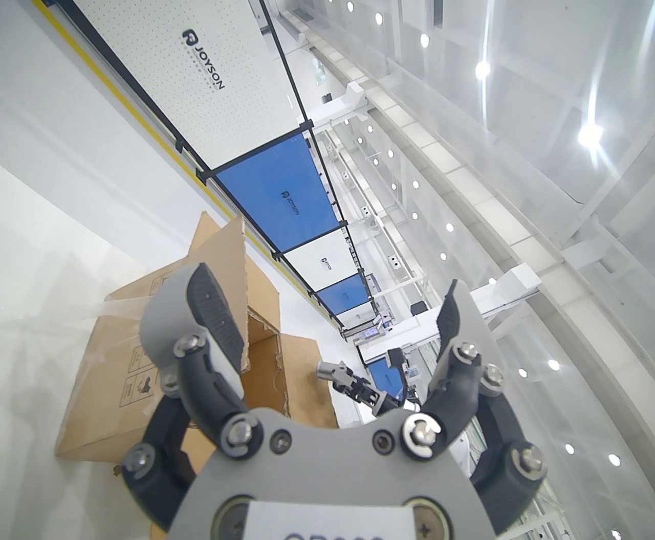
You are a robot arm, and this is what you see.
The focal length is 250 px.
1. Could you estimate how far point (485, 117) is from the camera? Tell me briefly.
I'd estimate 7.45 metres.
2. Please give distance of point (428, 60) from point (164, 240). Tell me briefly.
10.63 metres
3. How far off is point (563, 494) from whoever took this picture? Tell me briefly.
Approximately 6.65 metres.
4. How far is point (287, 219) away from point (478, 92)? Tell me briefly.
About 8.11 metres apart.
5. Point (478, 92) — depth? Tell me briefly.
About 7.21 metres.
